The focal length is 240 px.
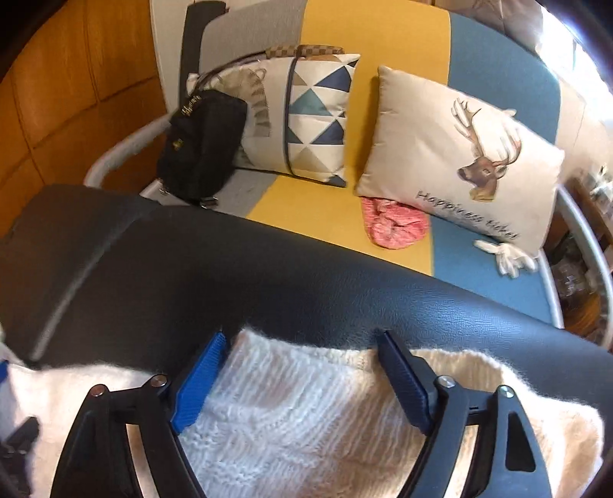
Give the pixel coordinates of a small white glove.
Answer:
(508, 258)

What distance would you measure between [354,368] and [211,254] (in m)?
0.113

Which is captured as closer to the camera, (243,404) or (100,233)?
(243,404)

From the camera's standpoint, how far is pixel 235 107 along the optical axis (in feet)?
1.299

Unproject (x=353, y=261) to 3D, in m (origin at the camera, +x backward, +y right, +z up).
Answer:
(-0.144, 0.032, 0.005)

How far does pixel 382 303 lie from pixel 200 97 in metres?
0.575

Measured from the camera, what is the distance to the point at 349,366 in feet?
0.335

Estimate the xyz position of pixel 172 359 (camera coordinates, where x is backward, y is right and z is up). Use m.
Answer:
(-0.105, -0.068, -0.047)

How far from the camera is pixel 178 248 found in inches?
6.11

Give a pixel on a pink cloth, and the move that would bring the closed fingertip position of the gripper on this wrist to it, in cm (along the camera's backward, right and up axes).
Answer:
[394, 226], offset (-29.4, 17.7, 11.8)

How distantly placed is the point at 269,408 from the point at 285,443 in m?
0.017

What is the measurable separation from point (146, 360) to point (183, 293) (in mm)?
47

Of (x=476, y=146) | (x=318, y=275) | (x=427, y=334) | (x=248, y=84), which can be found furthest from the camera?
(x=248, y=84)

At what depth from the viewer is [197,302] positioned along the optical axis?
12.7cm

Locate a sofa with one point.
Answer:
(383, 38)

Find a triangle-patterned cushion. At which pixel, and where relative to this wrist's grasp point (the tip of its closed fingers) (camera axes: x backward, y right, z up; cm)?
(314, 115), offset (-27.9, 2.5, 35.2)

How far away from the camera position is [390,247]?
0.398 meters

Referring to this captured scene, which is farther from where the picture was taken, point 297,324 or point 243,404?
point 297,324

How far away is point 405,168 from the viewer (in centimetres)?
40.3

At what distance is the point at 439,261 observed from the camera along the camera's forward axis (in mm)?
382

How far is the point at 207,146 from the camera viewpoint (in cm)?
40.4

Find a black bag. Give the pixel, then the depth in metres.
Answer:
(202, 146), 0.402 metres

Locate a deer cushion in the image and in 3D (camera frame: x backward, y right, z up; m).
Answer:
(460, 153), at (-0.333, 0.301, 0.220)
